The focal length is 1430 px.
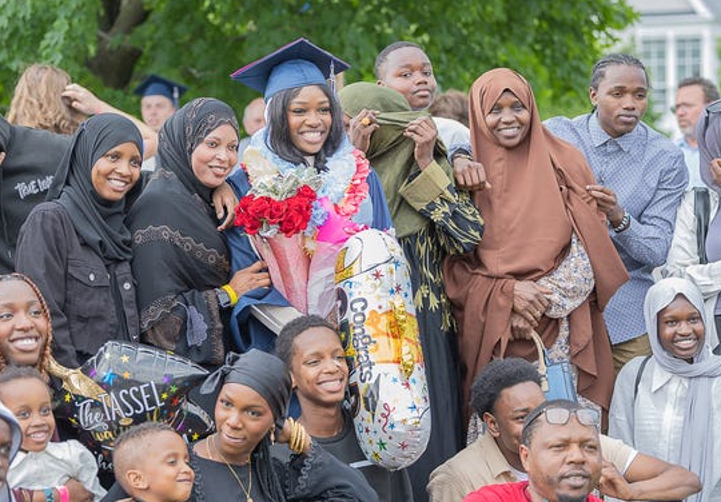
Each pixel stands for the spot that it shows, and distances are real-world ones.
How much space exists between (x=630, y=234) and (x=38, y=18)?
6.23 metres

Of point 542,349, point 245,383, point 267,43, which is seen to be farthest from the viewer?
point 267,43

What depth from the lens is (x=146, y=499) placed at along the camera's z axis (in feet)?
16.7

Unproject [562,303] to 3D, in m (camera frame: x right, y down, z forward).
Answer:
(0.96, 0.25, 6.80)

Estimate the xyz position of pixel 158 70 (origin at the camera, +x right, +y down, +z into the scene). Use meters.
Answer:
(-1.73, -1.55, 12.26)

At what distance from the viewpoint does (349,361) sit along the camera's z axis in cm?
606

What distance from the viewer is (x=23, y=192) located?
21.0ft

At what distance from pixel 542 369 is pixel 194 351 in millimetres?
1642

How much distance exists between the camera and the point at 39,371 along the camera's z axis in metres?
5.54

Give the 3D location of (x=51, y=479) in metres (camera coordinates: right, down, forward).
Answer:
(-1.16, 0.86, 5.38)

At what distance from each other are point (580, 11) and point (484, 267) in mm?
7392

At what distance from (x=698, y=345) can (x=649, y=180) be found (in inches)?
36.9

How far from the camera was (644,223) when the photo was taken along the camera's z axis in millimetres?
7337

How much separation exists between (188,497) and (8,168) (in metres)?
1.96

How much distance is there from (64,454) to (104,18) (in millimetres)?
8354

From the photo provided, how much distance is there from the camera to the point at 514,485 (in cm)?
577

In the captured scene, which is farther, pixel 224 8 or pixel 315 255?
pixel 224 8

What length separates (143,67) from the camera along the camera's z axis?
12.9m

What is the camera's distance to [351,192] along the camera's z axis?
20.8 feet

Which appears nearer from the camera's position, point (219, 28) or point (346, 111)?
point (346, 111)

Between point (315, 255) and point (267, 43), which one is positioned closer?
point (315, 255)

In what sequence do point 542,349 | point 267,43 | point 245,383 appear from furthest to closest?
1. point 267,43
2. point 542,349
3. point 245,383

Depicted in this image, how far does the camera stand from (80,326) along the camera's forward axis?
234 inches
